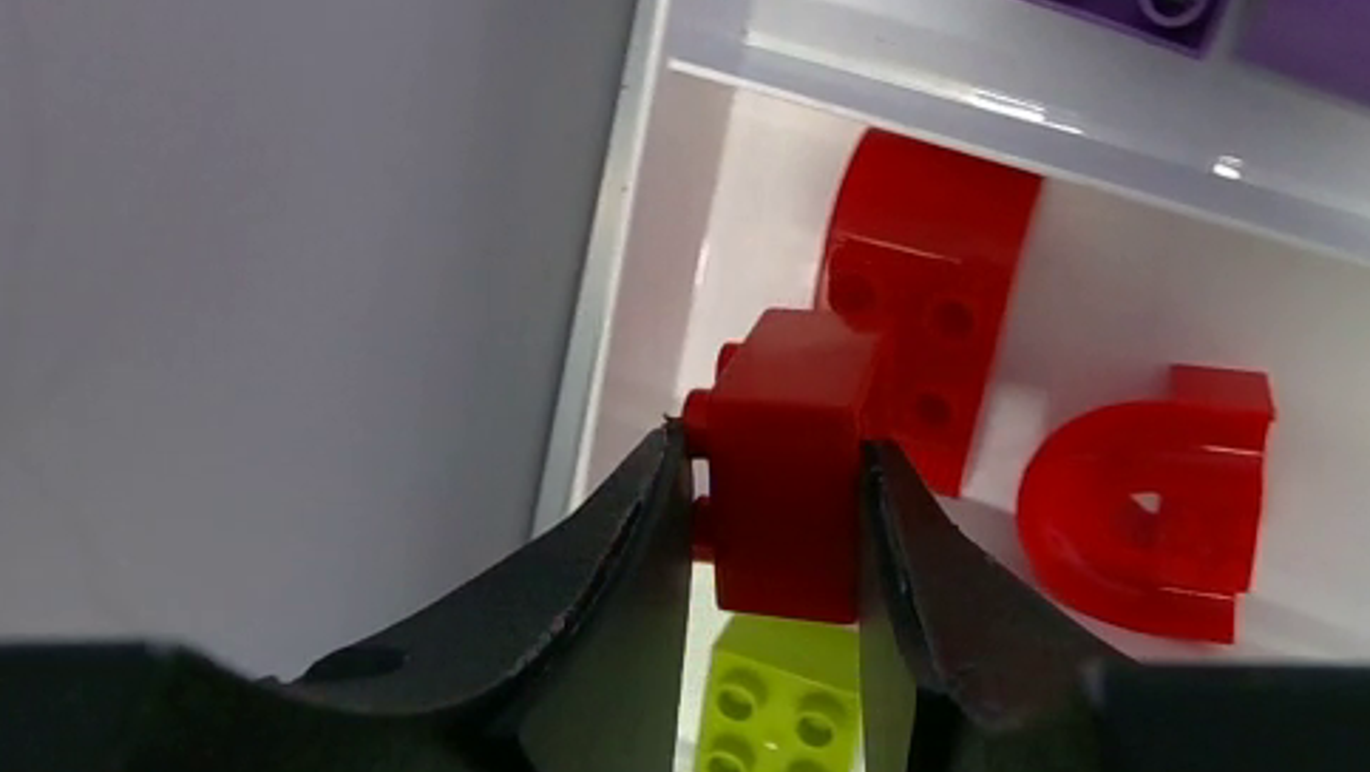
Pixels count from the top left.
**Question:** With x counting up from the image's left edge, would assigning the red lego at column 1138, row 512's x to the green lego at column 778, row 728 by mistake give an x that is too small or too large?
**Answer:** Too large

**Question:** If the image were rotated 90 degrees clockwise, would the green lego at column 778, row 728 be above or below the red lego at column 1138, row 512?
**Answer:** Above

